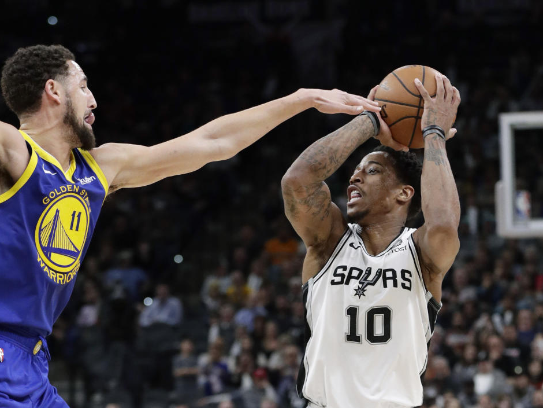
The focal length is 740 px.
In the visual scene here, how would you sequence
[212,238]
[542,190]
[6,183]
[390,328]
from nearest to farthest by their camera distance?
[6,183]
[390,328]
[542,190]
[212,238]

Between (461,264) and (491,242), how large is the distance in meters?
0.94

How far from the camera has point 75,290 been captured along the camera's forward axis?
1256 centimetres

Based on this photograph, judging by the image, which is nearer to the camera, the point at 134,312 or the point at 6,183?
the point at 6,183

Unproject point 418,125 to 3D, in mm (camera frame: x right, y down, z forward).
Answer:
(819, -434, 4109)

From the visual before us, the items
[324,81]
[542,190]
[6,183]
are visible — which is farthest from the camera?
[324,81]

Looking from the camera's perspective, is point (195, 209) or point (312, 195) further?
point (195, 209)

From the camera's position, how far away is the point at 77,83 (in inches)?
130

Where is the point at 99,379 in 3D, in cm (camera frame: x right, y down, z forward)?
(-260, 266, 1117)

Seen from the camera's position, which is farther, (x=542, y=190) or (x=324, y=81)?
(x=324, y=81)

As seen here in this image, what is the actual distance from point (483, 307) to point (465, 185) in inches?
114

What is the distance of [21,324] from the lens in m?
2.95

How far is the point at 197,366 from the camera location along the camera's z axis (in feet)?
35.8

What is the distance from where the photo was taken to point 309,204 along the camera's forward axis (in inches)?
154

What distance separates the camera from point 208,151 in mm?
3530

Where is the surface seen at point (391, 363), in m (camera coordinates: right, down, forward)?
(0.59, 0.79, 3.65)

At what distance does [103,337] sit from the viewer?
11.7 m

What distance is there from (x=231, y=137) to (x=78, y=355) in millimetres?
8743

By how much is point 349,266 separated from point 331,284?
0.14m

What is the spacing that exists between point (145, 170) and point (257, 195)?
1159cm

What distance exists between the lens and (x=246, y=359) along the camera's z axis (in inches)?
413

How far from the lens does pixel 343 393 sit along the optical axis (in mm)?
3666

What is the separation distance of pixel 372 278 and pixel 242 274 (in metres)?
8.86
